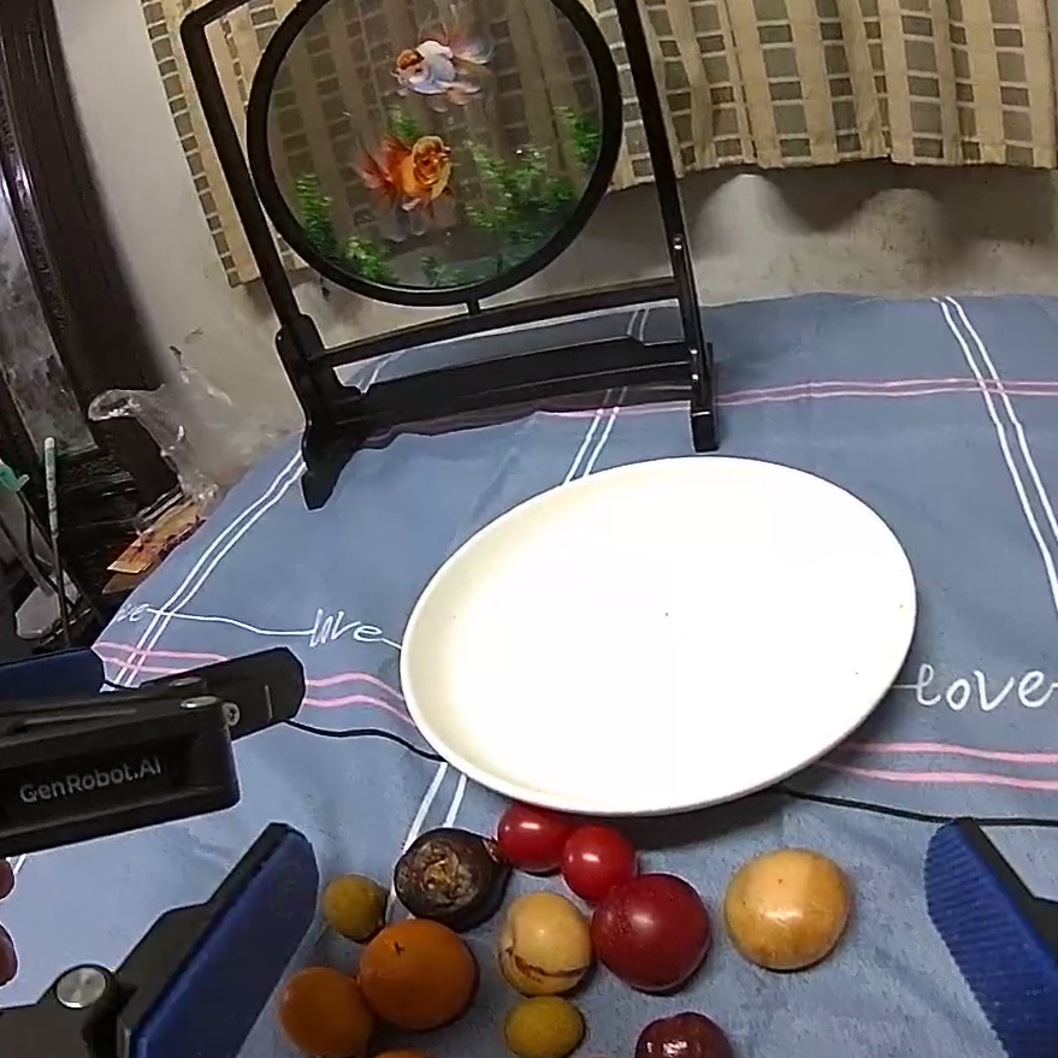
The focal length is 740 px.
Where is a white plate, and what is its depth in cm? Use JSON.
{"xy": [655, 638], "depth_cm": 37.7}
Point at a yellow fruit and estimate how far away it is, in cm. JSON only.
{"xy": [542, 1029], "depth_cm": 22.7}
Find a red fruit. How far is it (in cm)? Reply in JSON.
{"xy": [648, 926], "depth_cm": 23.6}
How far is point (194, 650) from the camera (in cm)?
45.8
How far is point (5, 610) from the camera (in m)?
1.448
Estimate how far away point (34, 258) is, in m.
1.042
